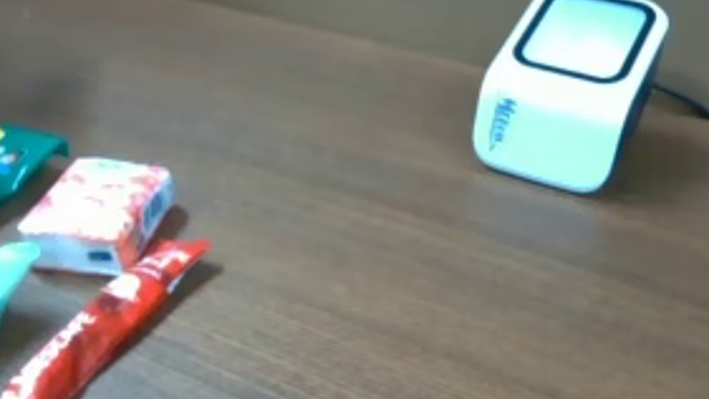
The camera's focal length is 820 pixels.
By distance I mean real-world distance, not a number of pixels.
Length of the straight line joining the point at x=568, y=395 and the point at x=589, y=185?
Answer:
About 17.5 centimetres
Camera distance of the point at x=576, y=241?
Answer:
About 44.9 centimetres
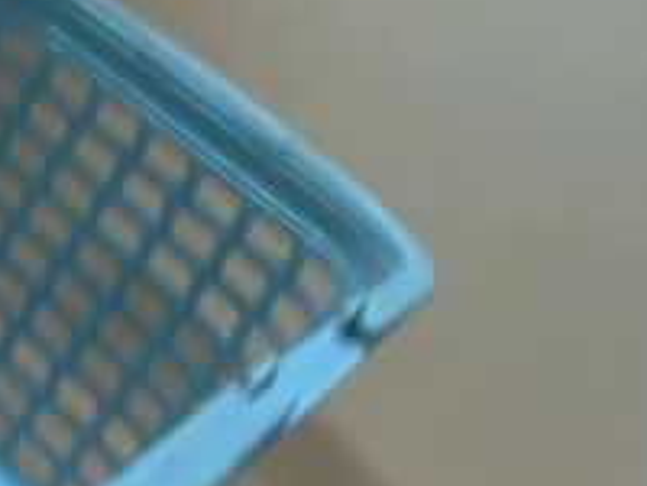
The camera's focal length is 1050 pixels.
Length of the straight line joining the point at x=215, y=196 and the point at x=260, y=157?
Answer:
About 3.2 centimetres
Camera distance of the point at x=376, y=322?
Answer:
About 36.9 centimetres
